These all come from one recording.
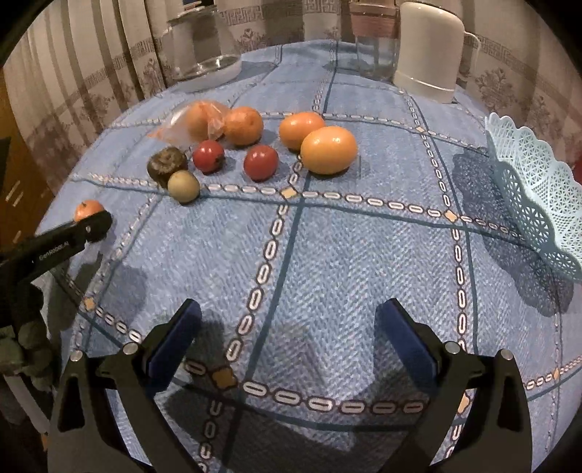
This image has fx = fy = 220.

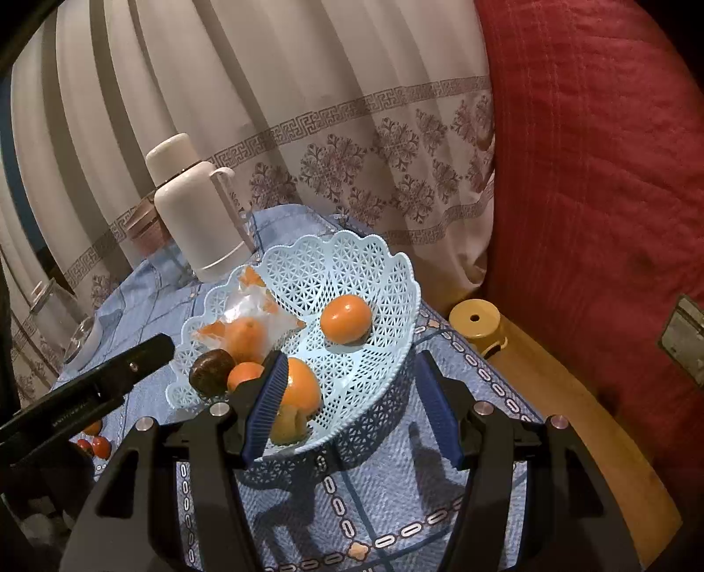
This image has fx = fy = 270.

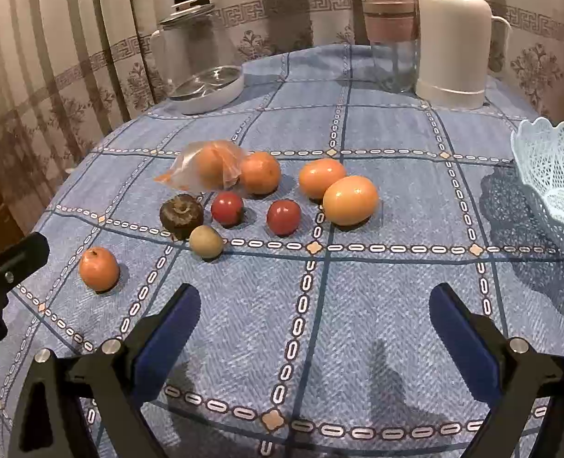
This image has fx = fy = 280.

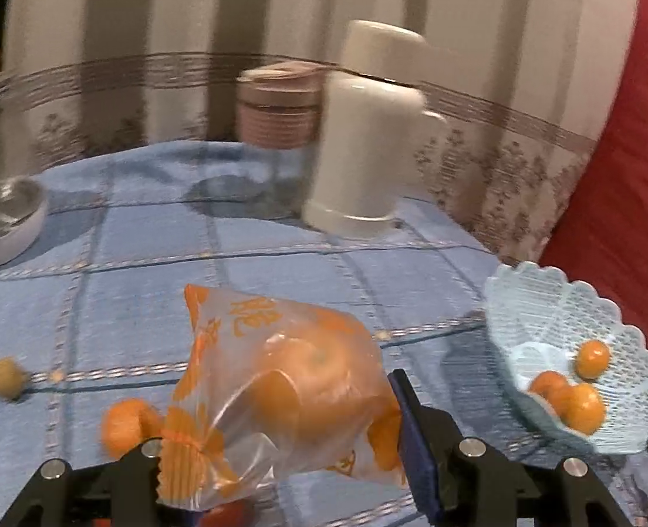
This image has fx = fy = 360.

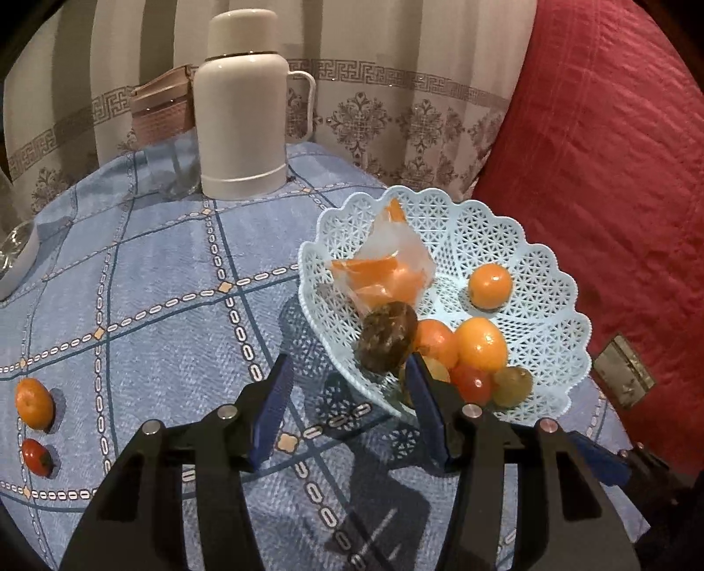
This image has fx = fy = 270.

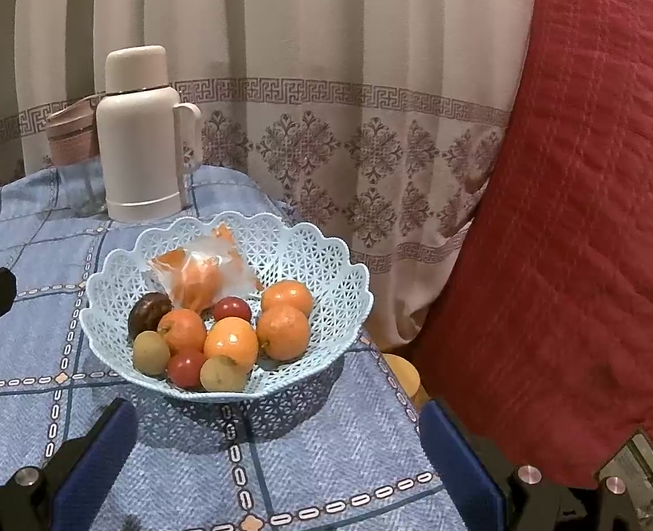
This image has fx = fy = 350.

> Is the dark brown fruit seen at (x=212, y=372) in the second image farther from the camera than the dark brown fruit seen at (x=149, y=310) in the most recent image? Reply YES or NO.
NO
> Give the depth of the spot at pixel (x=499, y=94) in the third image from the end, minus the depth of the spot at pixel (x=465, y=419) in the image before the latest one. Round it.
23 inches
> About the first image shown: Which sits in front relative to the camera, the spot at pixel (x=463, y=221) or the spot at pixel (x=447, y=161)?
the spot at pixel (x=463, y=221)
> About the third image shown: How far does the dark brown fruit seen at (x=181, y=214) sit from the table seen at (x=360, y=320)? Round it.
about 7 inches
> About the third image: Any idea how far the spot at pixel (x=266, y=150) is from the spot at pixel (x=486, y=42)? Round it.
about 14 inches
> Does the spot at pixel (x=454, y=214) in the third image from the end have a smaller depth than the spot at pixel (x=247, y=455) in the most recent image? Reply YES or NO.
NO
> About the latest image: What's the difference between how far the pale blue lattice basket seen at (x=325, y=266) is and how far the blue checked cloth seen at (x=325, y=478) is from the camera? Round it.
about 5 inches
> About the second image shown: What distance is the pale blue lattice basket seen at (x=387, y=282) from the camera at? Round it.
about 9 inches
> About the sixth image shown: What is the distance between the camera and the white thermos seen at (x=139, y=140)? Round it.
about 15 inches
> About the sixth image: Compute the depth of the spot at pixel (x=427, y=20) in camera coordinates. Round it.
about 25 inches
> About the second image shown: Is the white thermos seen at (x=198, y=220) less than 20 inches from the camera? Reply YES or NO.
YES
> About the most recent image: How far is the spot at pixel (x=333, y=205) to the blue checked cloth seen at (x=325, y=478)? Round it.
about 28 inches
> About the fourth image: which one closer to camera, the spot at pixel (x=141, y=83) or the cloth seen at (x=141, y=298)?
the cloth seen at (x=141, y=298)
